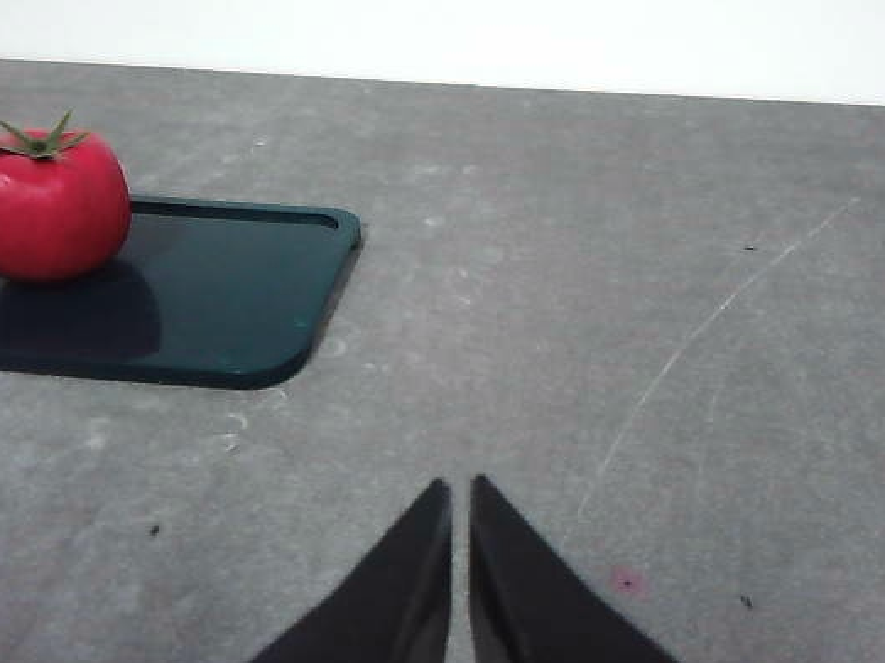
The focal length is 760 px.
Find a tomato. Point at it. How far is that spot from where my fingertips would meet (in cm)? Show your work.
Where the fingertips would meet: pixel (461, 502), depth ≈ 12.3 cm
Tomato: pixel (34, 199), depth ≈ 34.4 cm
Ahead = object depth - fingertip depth = 34.4 - 12.3 = 22.1 cm
Right of the fingertips ≈ -19.0 cm
Down from the fingertips ≈ -8.4 cm
Distance = √(ahead² + right² + down²) = √(22.1² + (-19.0)² + (-8.4)²) = 30.3 cm
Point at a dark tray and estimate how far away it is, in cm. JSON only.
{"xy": [215, 296], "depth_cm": 37.7}
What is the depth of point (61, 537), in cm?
25.7
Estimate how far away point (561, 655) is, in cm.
7.4
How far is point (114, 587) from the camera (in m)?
0.242
